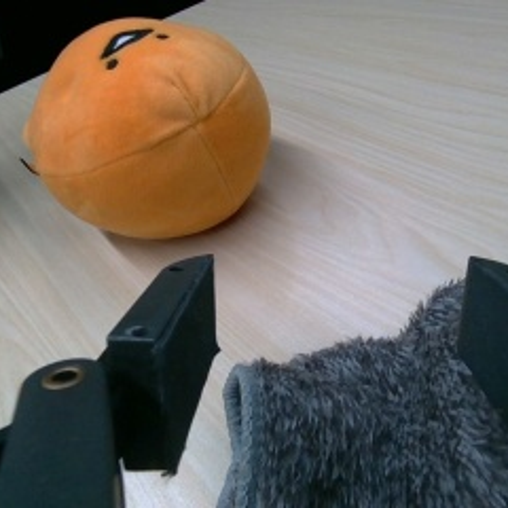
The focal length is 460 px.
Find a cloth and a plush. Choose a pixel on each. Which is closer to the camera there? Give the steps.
Cloth: pixel (375, 434), depth ≈ 13.2 cm
Plush: pixel (147, 128), depth ≈ 20.3 cm
Depths: 13.2 < 20.3
Closer to the camera: cloth
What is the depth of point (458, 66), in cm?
35.7
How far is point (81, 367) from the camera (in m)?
0.066
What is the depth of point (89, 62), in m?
0.210
